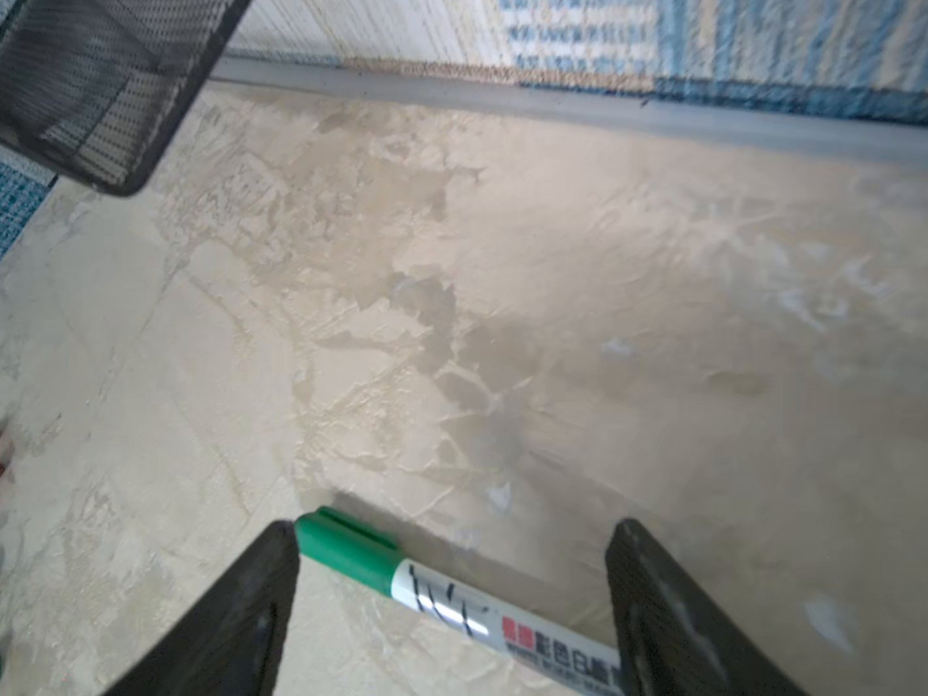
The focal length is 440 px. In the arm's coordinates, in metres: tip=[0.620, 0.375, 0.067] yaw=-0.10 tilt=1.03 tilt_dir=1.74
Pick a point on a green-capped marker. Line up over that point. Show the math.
Green-capped marker: pixel (464, 613)
Going straight down, the gripper lands at: (505, 553)
Offset right in the picture ~ -0.010 m
Offset up in the picture ~ -0.013 m
Picture right, in the arm's axes = (cos(yaw), sin(yaw)) = (cos(-0.10), sin(-0.10)) = (0.995, -0.100)
Picture up, in the arm's axes = (-sin(yaw), cos(yaw)) = (0.100, 0.995)
Move = offset right * picture right + offset up * picture up = -0.010 * (0.995, -0.100) + (-0.013) * (0.100, 0.995) = (-0.011, -0.012) m
Goal = tip + move = (0.620, 0.375) + (-0.011, -0.012) = (0.609, 0.363) m
Distance to move = sqrt((-0.011)**2 + (-0.012)**2) = 0.016 m
Lined up before the move (within 0.02 m)? 0.016 < 0.02, so yes
